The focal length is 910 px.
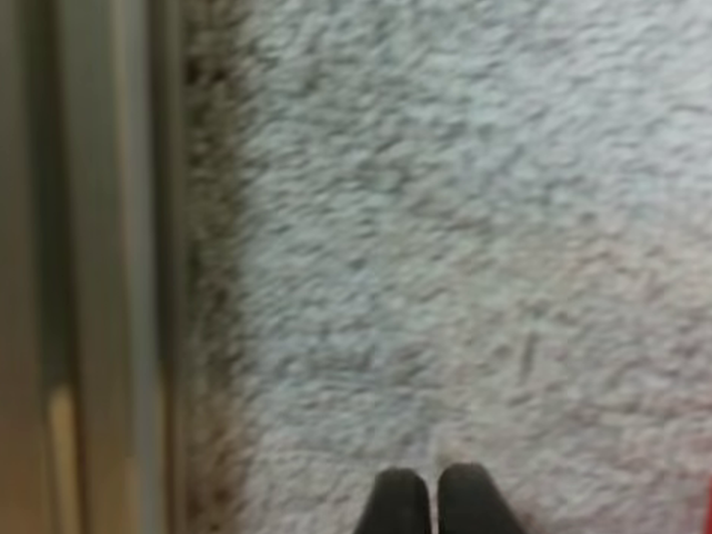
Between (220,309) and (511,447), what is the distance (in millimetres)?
44

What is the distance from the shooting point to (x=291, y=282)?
4.82 inches

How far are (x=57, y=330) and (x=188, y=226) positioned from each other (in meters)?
0.021

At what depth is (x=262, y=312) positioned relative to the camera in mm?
126

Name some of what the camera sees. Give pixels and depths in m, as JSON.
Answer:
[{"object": "metal rail", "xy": [45, 241], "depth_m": 0.114}]

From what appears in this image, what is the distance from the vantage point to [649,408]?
115 mm

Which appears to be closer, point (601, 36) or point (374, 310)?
point (601, 36)

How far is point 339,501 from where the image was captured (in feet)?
0.440

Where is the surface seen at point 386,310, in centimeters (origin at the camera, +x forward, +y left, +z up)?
(12.0, -0.4, -0.6)

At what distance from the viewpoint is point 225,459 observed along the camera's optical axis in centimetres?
13.7

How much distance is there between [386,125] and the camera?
11.0 centimetres

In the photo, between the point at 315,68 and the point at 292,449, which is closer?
the point at 315,68

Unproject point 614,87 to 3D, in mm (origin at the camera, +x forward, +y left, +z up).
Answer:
(101, -29, 20)

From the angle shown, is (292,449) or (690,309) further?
(292,449)

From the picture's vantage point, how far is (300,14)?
0.355 ft

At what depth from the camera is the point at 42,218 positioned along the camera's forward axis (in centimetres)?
11.3

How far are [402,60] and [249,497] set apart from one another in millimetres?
70
